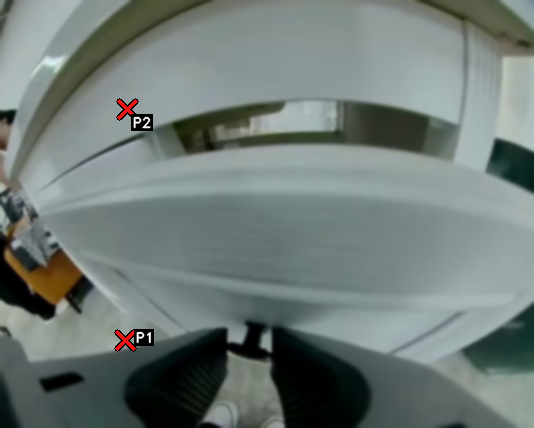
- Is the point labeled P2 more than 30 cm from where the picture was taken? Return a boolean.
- false
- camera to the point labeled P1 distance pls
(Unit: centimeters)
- Looks like 43.1 cm.
